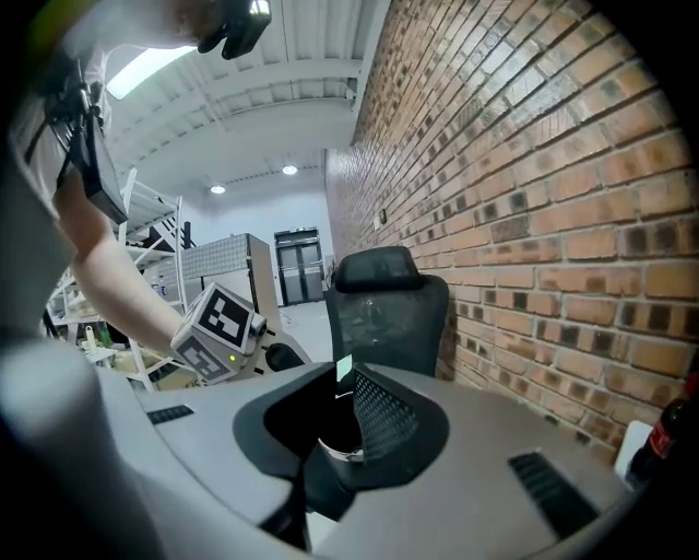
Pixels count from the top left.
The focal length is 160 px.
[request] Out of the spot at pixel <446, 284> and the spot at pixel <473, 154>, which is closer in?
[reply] The spot at pixel <473, 154>.
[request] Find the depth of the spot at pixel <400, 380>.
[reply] 7.5 cm.
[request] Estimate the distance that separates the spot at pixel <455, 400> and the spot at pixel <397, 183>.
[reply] 104.4 cm.
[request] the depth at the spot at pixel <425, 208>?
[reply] 66.7 cm.
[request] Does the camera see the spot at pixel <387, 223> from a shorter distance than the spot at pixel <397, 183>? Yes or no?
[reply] No.
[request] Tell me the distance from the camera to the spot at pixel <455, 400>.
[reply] 4.9 cm.
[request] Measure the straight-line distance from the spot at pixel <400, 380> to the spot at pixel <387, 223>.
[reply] 116.5 cm.
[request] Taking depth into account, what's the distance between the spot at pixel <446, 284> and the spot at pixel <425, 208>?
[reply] 35.4 cm.
